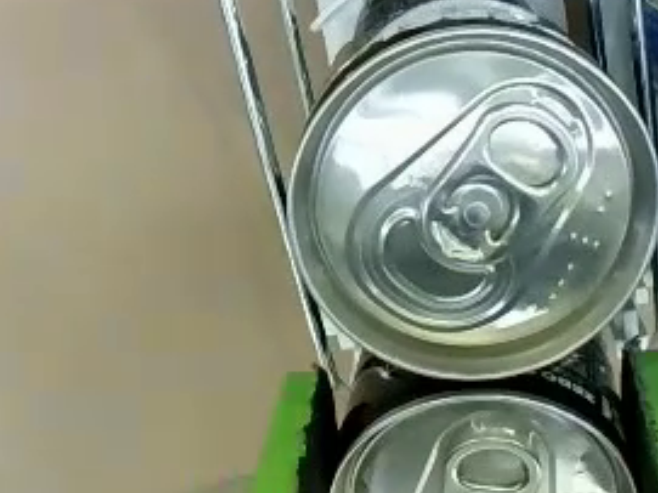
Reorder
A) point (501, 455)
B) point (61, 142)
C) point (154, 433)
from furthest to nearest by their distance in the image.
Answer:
point (154, 433), point (61, 142), point (501, 455)

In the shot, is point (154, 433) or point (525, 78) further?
point (154, 433)

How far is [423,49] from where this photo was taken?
0.11 meters

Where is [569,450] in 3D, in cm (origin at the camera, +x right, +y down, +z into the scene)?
(3.6, 3.2, 13.0)

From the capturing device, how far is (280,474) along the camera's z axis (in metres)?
0.13

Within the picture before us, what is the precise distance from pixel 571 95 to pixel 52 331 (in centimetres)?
21.9

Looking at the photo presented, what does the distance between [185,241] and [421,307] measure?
0.15 meters

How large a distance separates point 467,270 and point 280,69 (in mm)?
134

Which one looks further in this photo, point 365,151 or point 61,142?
point 61,142

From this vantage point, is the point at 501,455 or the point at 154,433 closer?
the point at 501,455

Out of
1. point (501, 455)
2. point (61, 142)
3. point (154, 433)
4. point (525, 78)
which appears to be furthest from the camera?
point (154, 433)

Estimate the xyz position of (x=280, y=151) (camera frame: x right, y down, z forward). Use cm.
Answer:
(-1.4, -2.7, 24.9)

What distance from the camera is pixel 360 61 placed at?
119 mm

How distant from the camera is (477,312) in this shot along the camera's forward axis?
123 millimetres

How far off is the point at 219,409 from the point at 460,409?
6.78 inches

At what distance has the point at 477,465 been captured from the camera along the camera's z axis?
134 millimetres

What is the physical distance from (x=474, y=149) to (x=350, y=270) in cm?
2.4

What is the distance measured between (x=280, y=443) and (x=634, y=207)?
2.52 inches

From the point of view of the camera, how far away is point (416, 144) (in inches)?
4.64

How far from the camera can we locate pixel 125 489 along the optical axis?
1.021 feet

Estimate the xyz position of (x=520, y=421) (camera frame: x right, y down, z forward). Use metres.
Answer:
(0.029, 0.027, 0.130)

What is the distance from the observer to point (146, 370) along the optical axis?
0.942ft

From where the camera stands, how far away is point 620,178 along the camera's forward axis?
11.5 centimetres
